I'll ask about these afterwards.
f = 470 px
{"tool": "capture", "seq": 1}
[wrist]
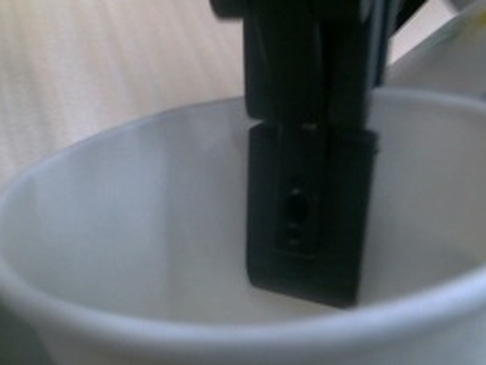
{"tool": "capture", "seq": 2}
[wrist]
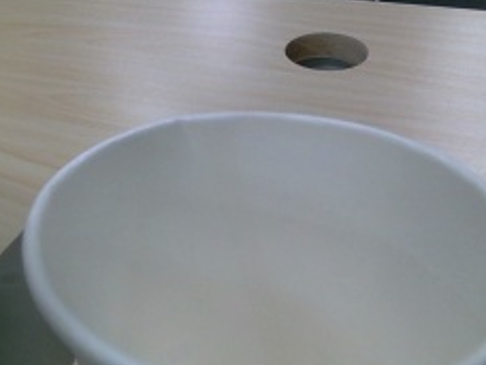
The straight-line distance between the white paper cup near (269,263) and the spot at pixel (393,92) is 18.3 centimeters.
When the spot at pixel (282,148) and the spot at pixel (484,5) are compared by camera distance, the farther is the spot at pixel (484,5).
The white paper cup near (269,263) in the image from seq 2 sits 9.8 centimeters from the camera.
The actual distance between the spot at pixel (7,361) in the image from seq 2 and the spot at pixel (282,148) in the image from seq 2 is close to 6.0 centimeters.
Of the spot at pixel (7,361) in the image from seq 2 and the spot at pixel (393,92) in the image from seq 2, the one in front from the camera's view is the spot at pixel (7,361) in the image from seq 2.
